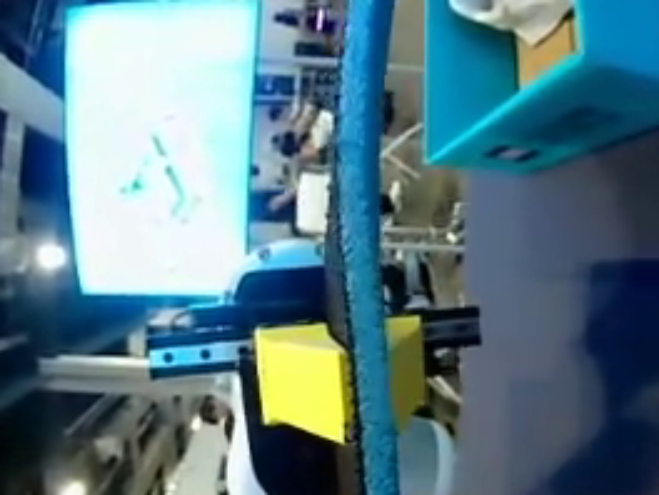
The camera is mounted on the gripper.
Q: Pixel <425, 181> closer than 5 m to the lens?
1. Yes 2. No
A: 1
Q: Does pixel <3, 381> appear deeper in the image than pixel <123, 486>?
1. No 2. Yes
A: 1
Q: Could you estimate how far pixel <118, 383> is from the camera?
1. 9.43 m 2. 6.05 m
A: 2
Q: Pixel <315, 378> — depth?
1. 0.11 m 2. 0.06 m
A: 1
Q: Which is at a greater distance from the camera, pixel <502, 446> or pixel <93, 493>?
1. pixel <93, 493> 2. pixel <502, 446>
A: 1
Q: Length of the straight line joining pixel <118, 383> and pixel <3, 381>?
1. 1.50 m 2. 0.98 m
A: 1
